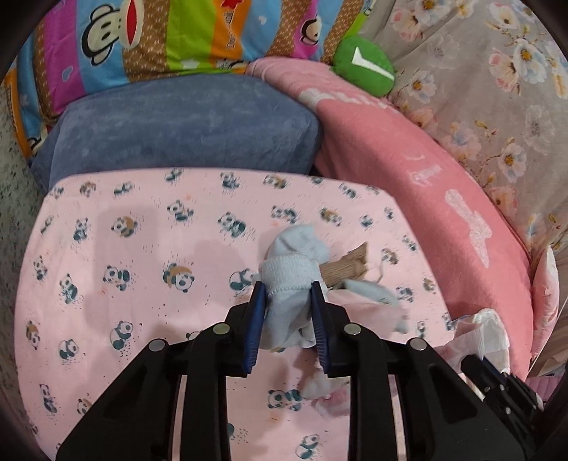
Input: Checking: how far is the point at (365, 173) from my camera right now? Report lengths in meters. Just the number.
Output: 0.515
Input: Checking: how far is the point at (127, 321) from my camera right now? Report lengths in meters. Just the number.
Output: 0.158
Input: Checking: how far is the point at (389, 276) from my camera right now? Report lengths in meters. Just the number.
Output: 0.296
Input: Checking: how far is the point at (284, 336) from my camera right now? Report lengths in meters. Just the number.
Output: 0.115
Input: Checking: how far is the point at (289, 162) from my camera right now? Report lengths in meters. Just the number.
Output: 0.622
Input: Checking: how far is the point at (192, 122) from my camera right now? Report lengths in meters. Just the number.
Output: 0.376
